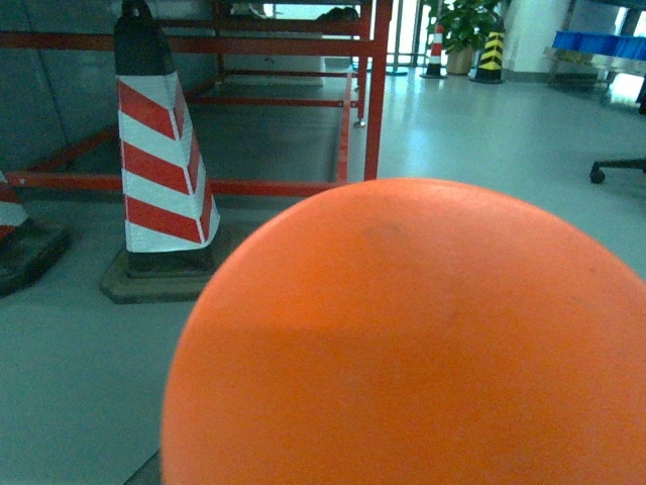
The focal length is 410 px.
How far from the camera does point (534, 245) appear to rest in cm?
8.1

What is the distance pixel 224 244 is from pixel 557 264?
1.155 m

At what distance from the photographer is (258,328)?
73mm

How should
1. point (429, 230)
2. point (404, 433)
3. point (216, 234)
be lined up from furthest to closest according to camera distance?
point (216, 234) > point (429, 230) > point (404, 433)

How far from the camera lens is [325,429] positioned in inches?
2.49

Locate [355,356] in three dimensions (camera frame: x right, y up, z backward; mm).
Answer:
(4, -18, -68)

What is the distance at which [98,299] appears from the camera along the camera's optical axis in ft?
3.321

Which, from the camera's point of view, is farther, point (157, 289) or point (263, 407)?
point (157, 289)

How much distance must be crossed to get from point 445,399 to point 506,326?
1.7 cm

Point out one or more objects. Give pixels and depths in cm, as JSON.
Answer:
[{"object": "capacitor", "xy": [414, 345], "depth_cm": 6.7}]

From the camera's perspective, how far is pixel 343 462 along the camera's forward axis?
0.199 ft

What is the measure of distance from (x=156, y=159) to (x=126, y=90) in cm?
15.4

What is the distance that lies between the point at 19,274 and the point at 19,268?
1.8 cm

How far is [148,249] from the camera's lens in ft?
3.333

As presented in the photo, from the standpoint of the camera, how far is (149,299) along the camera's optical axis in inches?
39.40

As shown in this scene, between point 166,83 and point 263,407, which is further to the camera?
point 166,83

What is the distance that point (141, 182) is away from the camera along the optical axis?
37.59 inches

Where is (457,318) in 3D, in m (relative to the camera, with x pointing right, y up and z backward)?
(0.022, -0.012, -0.070)
